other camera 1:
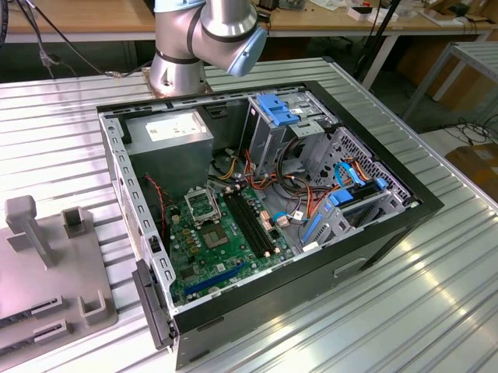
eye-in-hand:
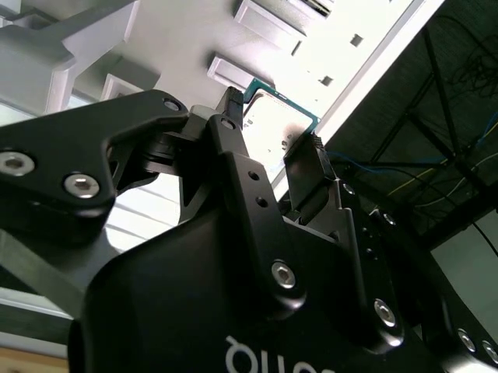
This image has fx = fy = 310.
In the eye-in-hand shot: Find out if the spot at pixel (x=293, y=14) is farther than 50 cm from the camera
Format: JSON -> {"result": false}
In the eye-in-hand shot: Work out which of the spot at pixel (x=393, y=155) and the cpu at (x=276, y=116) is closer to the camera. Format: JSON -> {"result": "cpu at (x=276, y=116)"}
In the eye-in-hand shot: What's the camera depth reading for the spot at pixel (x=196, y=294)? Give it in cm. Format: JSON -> {"result_cm": 6.4}
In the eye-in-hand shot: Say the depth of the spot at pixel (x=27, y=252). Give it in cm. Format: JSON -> {"result_cm": 6.2}
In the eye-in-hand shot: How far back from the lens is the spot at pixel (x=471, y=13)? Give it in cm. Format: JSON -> {"result_cm": 98.5}
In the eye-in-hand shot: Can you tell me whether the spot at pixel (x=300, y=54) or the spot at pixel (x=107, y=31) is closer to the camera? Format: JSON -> {"result": "spot at pixel (x=107, y=31)"}
